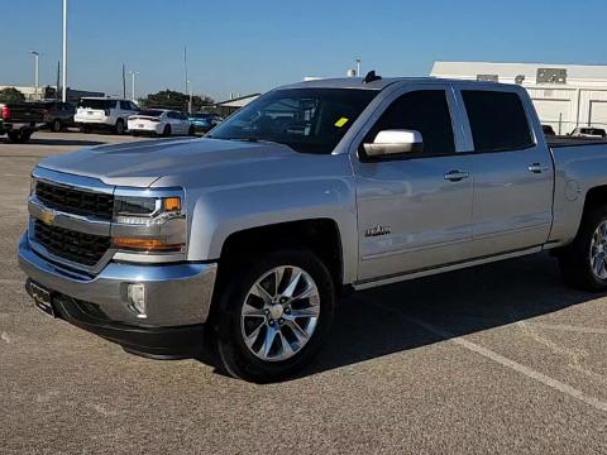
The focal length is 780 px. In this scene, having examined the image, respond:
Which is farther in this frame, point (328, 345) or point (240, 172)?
point (328, 345)

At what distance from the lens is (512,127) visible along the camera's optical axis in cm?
650

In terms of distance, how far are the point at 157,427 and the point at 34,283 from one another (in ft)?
4.72

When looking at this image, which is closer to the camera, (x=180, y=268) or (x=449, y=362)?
(x=180, y=268)

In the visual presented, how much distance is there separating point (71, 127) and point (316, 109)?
3962cm

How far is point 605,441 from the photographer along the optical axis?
156 inches

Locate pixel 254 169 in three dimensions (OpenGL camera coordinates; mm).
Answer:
(-291, 346, -4703)

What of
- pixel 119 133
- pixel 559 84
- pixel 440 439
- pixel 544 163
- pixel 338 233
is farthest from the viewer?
pixel 559 84

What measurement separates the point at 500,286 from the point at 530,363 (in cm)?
240

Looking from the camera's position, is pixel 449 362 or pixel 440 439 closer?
pixel 440 439

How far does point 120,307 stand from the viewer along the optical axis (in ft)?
14.3

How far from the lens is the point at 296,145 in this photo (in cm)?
531

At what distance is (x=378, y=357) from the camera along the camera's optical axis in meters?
5.31

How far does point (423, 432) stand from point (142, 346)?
1630 mm

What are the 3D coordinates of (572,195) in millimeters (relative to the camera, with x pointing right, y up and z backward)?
(2393, 288, -6845)

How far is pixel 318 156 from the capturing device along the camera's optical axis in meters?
5.04

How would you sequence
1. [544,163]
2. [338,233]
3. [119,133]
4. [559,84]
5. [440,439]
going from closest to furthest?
[440,439] < [338,233] < [544,163] < [119,133] < [559,84]

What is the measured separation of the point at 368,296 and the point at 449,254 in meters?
1.43

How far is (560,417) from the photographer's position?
428 cm

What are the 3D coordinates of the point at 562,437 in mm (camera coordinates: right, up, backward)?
(1350, -1100, -4013)

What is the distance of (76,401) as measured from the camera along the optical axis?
4486 millimetres

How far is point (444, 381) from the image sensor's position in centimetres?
483

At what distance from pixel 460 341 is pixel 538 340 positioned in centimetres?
59
